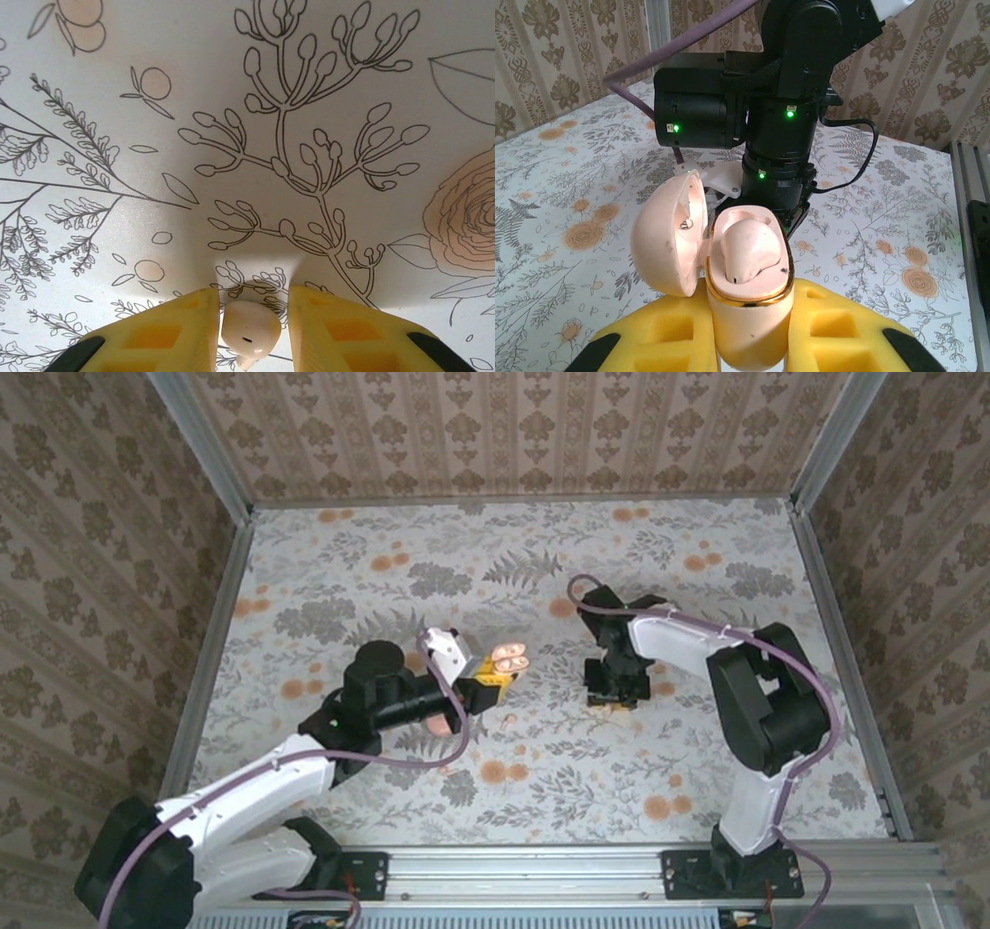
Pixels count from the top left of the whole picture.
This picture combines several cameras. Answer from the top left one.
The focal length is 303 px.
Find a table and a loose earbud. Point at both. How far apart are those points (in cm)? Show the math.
Table: at (232, 94), depth: about 6.5 cm
Loose earbud: at (250, 334), depth: about 8.5 cm
Gap across the image: about 6.2 cm
Depth gap = 8.5 - 6.5 = 2.0 cm
Straight-line distance = sqrt(gap across the image^2 + depth gap^2) = sqrt(6.2^2 + 2.0^2) = 6.5 cm
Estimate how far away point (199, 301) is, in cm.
8.1
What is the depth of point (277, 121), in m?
0.068
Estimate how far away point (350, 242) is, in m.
0.081
